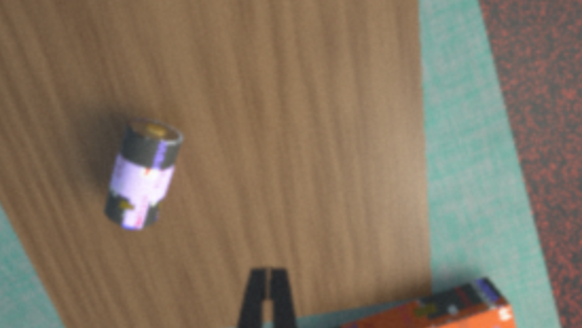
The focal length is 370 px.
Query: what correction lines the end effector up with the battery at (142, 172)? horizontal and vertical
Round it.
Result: left: 7 cm, then up: 2 cm
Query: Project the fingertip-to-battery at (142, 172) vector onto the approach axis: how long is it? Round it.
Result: approx. 6 cm
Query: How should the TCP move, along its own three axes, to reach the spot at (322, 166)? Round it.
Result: right: 3 cm, then up: 1 cm, then forward: 10 cm
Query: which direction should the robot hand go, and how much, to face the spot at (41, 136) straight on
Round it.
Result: left: 15 cm, then up: 3 cm
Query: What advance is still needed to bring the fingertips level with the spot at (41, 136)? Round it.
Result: approx. 10 cm
